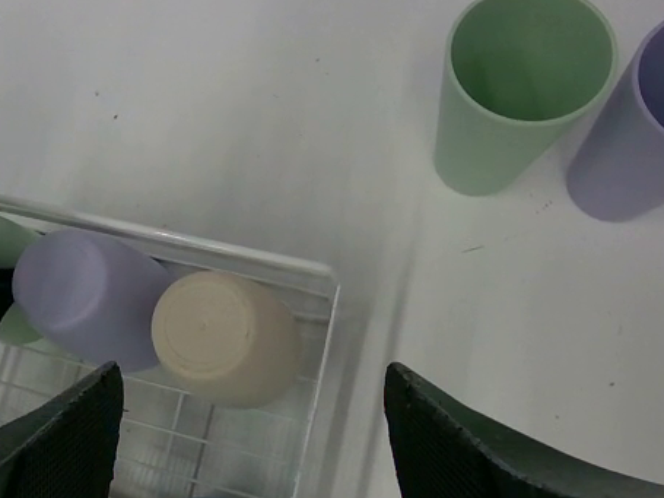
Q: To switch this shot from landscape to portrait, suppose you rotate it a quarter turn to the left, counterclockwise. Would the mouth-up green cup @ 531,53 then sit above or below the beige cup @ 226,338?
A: above
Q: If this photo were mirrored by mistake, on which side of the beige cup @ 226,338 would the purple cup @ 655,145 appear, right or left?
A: left
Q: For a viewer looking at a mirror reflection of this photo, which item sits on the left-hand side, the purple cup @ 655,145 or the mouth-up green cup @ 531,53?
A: the purple cup
